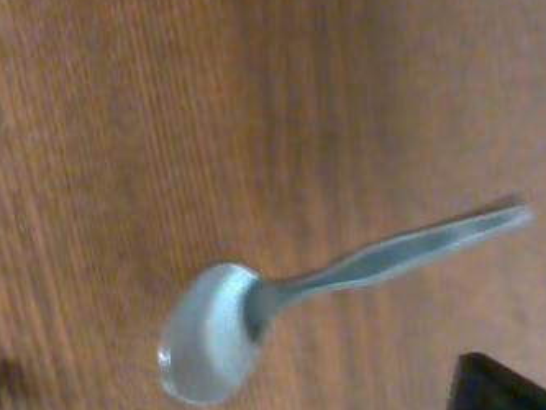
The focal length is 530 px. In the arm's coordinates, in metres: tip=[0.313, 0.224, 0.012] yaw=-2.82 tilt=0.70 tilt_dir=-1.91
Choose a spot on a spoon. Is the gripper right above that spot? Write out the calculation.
Spoon: pixel (232, 302)
Going straight down, the gripper lands at: (164, 355)
Offset right in the image ≈ 0.017 m
Offset up in the image ≈ 0.011 m
Image right, in the arm's axes = (cos(yaw), sin(yaw)) = (cos(-2.82), sin(-2.82)) = (-0.949, -0.316)
Image up, in the arm's axes = (-sin(yaw), cos(yaw)) = (0.316, -0.949)
Move = offset right · image right + offset up · image up = 0.017 · (-0.949, -0.316) + 0.011 · (0.316, -0.949) = (-0.013, -0.016) m
Target = tip + move = (0.313, 0.224) + (-0.013, -0.016) = (0.300, 0.208) m
Distance to move = √((-0.013)² + (-0.016)²) = 0.021 m
Lined up (within 0.02 m)? 0.021 ≥ 0.02, so no
